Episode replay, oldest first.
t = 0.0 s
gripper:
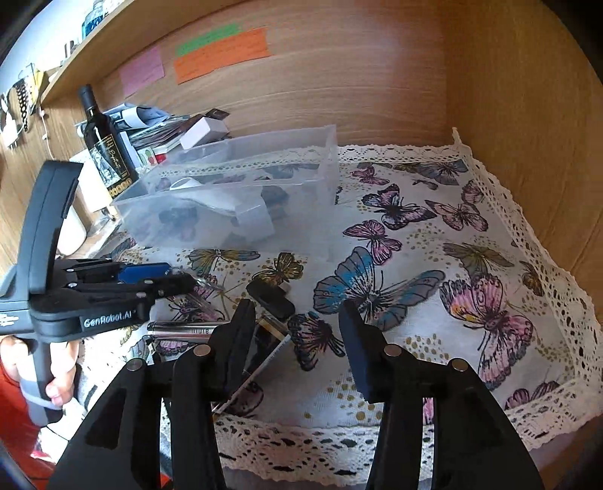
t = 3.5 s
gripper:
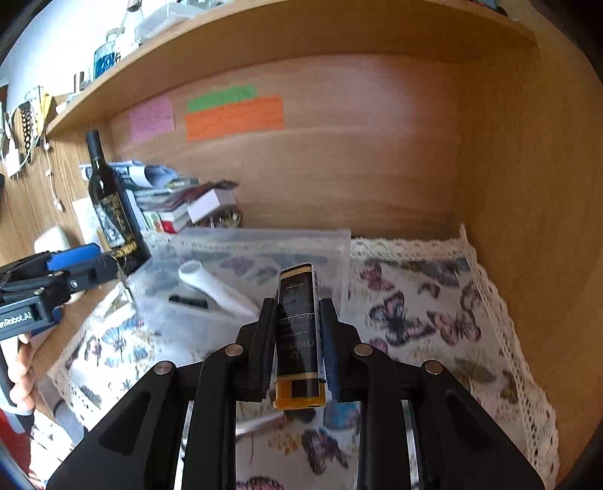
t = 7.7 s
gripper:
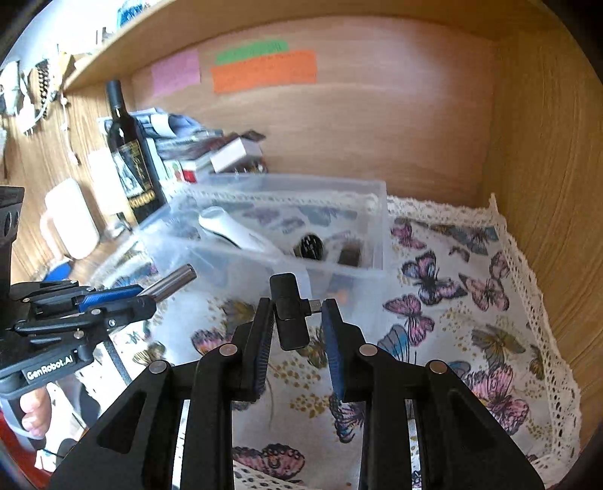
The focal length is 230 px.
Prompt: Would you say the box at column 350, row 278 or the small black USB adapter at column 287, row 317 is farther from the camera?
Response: The box

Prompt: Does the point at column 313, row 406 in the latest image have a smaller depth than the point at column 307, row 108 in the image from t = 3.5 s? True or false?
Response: True

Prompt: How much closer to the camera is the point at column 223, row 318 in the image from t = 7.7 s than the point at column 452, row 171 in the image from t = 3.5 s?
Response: 0.121 m

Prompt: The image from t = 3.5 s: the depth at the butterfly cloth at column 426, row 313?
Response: Around 0.246 m

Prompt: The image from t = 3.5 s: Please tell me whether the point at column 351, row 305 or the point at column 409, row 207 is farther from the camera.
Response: The point at column 409, row 207

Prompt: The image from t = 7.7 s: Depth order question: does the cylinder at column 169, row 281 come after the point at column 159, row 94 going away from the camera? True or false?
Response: False

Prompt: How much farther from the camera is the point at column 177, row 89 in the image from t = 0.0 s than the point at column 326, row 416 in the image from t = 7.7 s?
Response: 0.226 m

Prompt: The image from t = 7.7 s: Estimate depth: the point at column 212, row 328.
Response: Around 0.203 m

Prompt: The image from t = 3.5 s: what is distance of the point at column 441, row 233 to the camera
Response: Around 0.397 m

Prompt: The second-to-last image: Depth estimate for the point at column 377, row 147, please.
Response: Around 0.349 m

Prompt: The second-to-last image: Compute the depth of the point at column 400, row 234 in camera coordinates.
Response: Around 0.421 m

